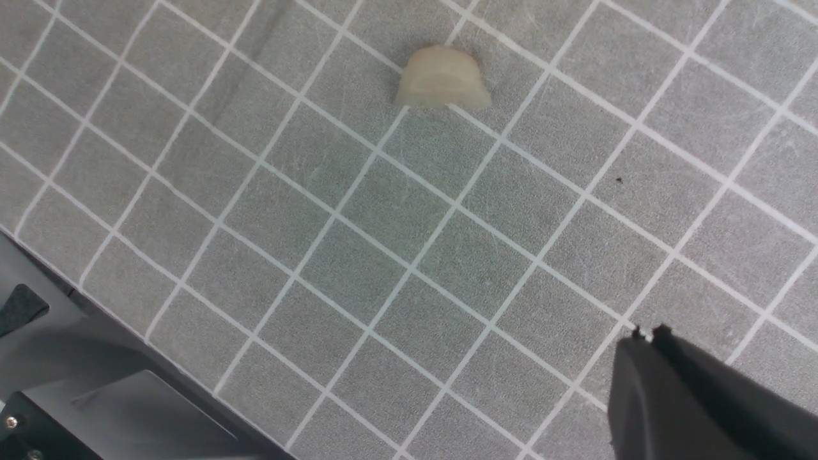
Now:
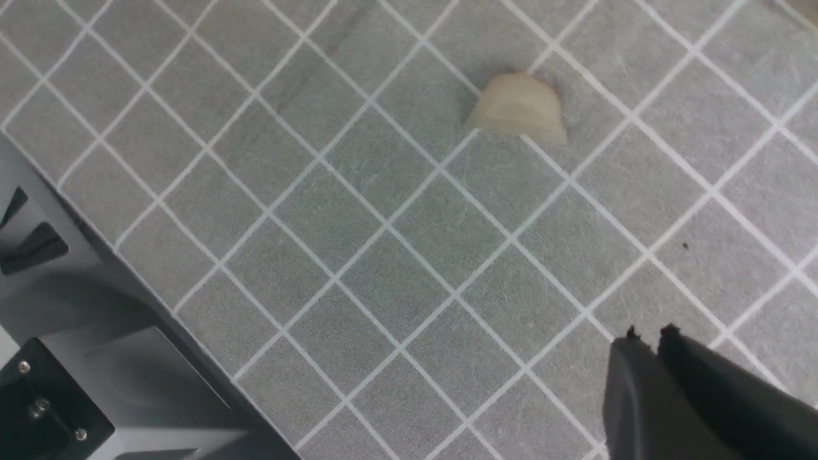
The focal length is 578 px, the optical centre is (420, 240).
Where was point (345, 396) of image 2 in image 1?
[324, 387]
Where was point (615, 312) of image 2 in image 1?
[564, 255]
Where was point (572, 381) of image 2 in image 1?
[538, 331]
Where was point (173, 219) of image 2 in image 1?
[130, 247]
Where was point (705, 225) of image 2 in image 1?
[635, 157]
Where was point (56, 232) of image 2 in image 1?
[35, 293]
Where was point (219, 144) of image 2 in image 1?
[162, 165]
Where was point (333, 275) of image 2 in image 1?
[292, 272]
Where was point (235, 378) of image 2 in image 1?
[216, 392]
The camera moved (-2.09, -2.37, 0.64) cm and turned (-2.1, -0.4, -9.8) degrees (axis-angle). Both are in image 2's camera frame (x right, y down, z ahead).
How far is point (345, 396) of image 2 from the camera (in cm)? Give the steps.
In image 1: (324, 387)
Lens distortion: small
Corrected for the turn = (324, 387) rotated by (2.1, 0.4, 9.8) degrees = (307, 347)
Parallax in y = 347 - 396 = -49 px
Pixels from centre = 347 - 240 = 107 px
Depth = (focal length × move down - pixels from centre × move ahead) / parallax = (578 × (-2.37) - 107 × 0.64) / (-49) = (-1369.86 - 68.48) / (-49) = -1438.34 / (-49) = 29.4 cm
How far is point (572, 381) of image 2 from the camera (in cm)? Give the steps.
In image 1: (538, 331)
Lens distortion: small
Corrected for the turn = (538, 331) rotated by (2.1, 0.4, 9.8) degrees = (526, 329)
Parallax in y = 329 - 381 = -52 px
Pixels from centre = 329 - 240 = 89 px
Depth = (focal length × move down - pixels from centre × move ahead) / parallax = (578 × (-2.37) - 89 × 0.64) / (-52) = (-1369.86 - 56.96) / (-52) = -1426.82 / (-52) = 27.4 cm
